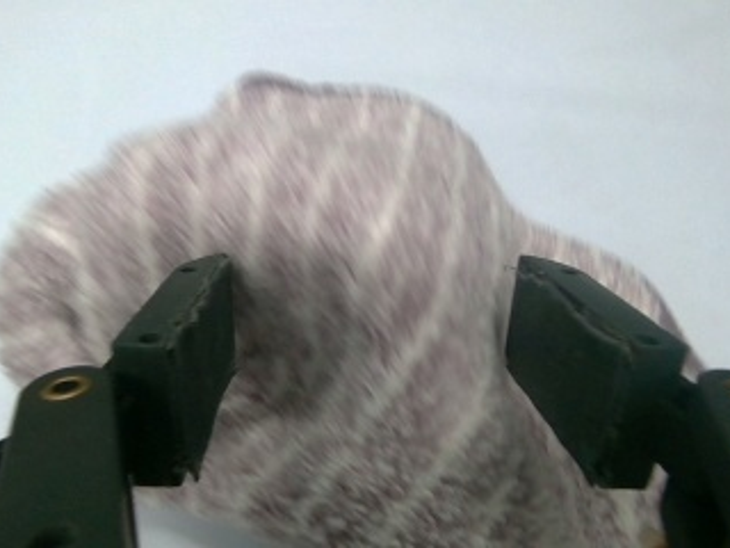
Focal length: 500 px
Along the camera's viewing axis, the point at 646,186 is 19.0 cm out.
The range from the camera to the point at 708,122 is 21.1 cm.
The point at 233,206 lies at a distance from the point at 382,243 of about 3.0 cm.
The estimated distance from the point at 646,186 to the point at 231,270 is 16.8 cm.
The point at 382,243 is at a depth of 9.2 cm.
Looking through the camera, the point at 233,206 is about 9.6 cm away.
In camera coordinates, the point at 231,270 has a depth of 8.5 cm.
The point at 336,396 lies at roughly 9.6 cm from the camera.
